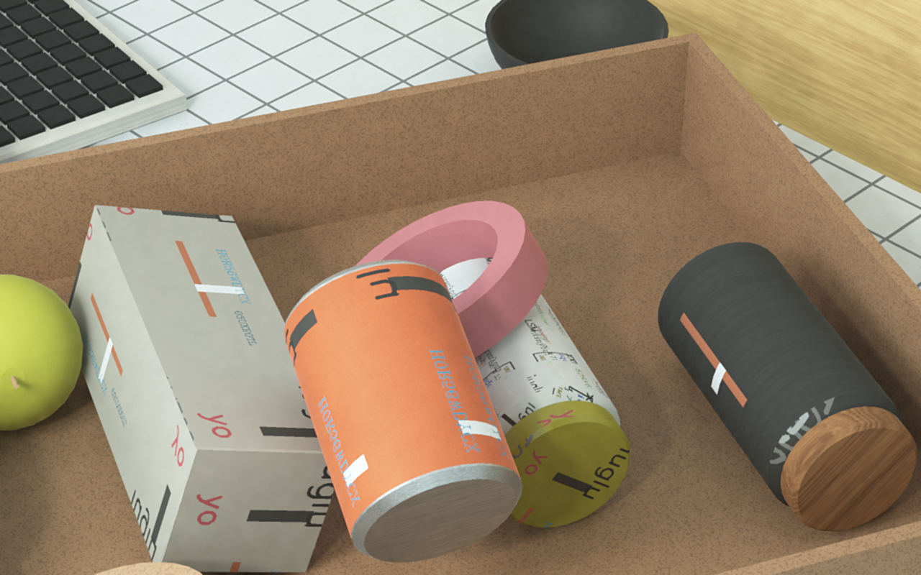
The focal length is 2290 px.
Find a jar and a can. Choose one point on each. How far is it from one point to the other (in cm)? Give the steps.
Jar: at (787, 387), depth ≈ 103.3 cm
Can: at (401, 412), depth ≈ 92.9 cm
Difference across the image ≈ 17.1 cm
Depth difference = 103.3 − 92.9 = 10.4 cm
Distance = √(difference across the image² + depth difference²) = √(17.1² + 10.4²) = 20.0 cm
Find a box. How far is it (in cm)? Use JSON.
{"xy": [198, 392], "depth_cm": 99.6}
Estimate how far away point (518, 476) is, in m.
0.941
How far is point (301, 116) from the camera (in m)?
1.196
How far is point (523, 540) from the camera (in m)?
1.043
